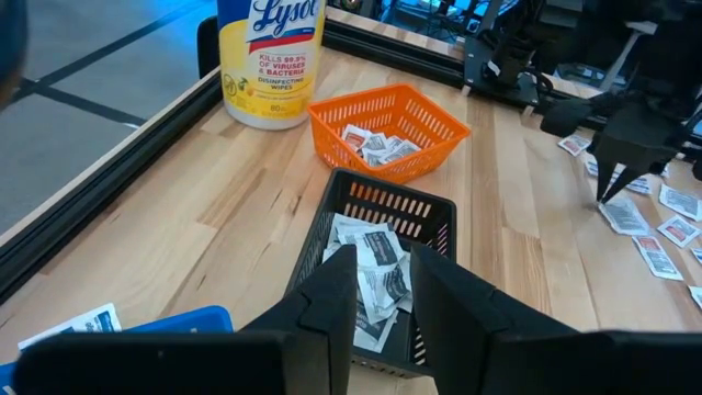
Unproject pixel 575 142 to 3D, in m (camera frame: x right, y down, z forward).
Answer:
(0.350, -0.092, 0.555)

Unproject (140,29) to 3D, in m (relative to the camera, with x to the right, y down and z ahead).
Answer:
(-1.380, -1.115, 2.284)

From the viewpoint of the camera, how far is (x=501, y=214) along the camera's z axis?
0.405 meters

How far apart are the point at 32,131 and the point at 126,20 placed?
1224 mm

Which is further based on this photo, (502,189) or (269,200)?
(502,189)

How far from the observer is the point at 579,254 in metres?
0.385

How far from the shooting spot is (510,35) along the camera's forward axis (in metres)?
0.524

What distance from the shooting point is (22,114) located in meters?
1.564

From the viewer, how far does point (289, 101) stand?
401 mm

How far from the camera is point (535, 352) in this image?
0.046 metres

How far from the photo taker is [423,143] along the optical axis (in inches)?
17.51

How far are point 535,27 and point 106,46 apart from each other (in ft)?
7.912

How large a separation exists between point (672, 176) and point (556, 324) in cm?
66.8

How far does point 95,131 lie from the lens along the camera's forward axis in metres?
1.576

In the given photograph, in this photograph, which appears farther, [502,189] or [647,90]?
[502,189]

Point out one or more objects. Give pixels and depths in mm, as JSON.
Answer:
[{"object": "blue basket", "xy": [165, 323], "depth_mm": 195}, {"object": "black basket", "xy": [432, 214], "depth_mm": 324}, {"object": "orange basket", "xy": [383, 115], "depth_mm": 456}]

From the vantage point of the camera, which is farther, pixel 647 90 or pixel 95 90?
pixel 95 90

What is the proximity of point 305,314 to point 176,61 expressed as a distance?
7.956 ft
